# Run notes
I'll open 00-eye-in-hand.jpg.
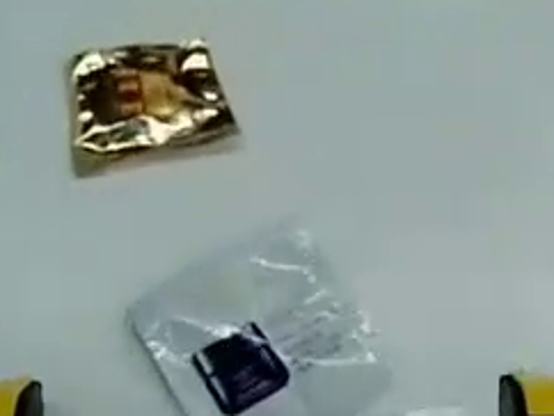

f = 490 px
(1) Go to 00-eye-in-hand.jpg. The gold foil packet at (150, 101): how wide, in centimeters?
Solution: ~6.2cm.
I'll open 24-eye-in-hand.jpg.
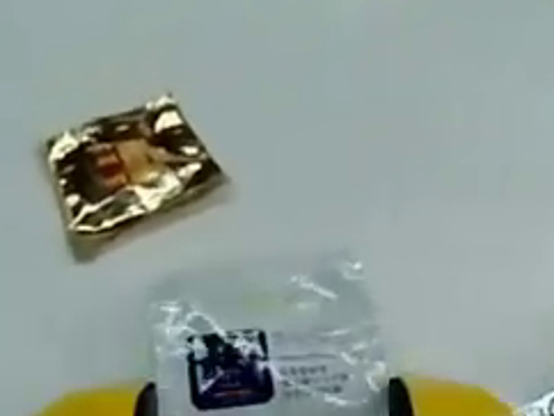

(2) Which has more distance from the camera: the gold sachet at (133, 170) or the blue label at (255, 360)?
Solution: The gold sachet.
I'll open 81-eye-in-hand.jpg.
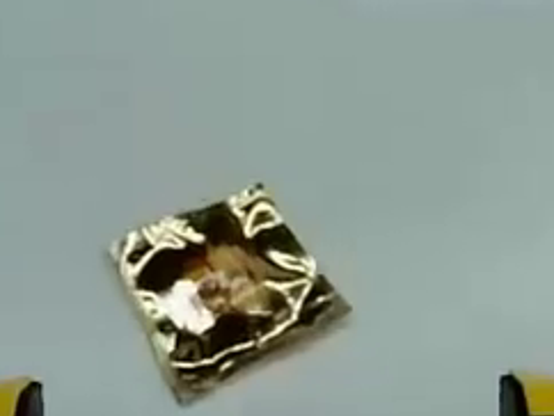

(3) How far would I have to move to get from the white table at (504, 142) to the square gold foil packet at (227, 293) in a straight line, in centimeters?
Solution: ~14.9cm.
